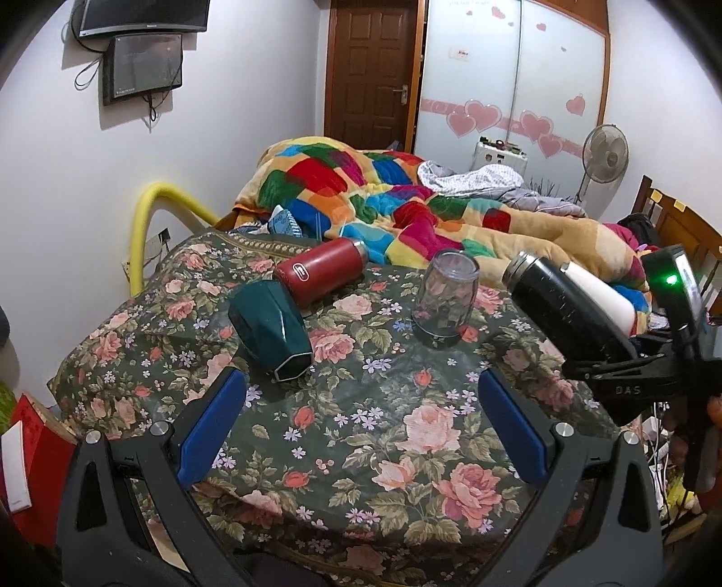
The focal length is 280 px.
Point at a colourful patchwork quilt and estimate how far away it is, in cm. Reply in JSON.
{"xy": [384, 199], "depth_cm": 81.8}
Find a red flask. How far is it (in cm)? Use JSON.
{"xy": [321, 276], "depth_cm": 32.3}
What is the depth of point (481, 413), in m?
0.24
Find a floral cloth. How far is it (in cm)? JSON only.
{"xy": [361, 429], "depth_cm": 22.7}
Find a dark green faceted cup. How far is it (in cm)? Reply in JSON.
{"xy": [271, 330], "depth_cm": 23.8}
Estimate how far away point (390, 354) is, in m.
0.29
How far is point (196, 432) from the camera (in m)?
0.07
